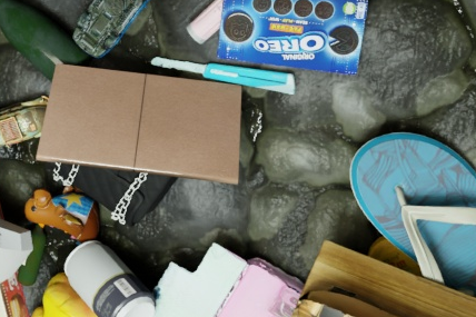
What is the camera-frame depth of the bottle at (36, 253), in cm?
127.2
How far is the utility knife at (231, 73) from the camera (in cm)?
114.1
